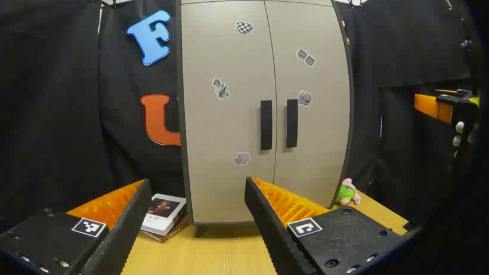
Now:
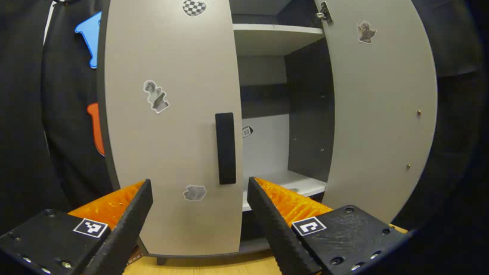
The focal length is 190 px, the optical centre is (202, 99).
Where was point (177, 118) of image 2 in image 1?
[235, 104]
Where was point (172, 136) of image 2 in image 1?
[232, 116]
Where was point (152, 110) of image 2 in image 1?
[217, 98]
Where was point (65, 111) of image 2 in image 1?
[119, 102]
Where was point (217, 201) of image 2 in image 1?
[257, 164]
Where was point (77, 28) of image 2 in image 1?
[129, 30]
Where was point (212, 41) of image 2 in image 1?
[258, 53]
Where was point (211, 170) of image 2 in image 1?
[256, 142]
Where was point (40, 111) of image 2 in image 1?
[95, 102]
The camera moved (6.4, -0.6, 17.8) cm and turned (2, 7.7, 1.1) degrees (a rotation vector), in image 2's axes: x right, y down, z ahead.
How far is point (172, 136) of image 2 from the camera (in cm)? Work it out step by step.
Match in image 1: (232, 116)
Lens distortion: too large to triangulate
Depth: about 32.3 cm
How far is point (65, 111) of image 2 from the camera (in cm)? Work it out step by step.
Match in image 1: (119, 102)
Lens distortion: too large to triangulate
Depth: about 73.8 cm
